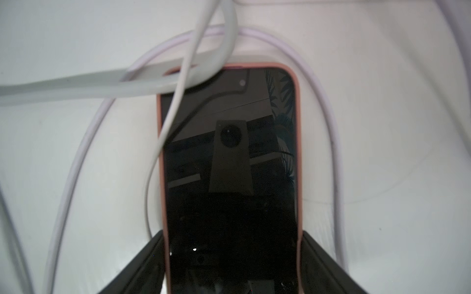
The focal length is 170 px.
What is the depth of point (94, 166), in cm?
10.2
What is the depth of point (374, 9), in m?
0.096
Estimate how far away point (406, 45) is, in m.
0.096
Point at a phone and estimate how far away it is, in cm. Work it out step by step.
Position in the image: (229, 165)
Edges: (159, 179), (300, 177)
Size in pixels = √((300 - 159)² + (179 - 177)²) = 141 px
Physical size ≈ 7.1 cm
Depth = focal length · physical size / size in pixels = 170 · 7.1 / 141 = 8.6 cm
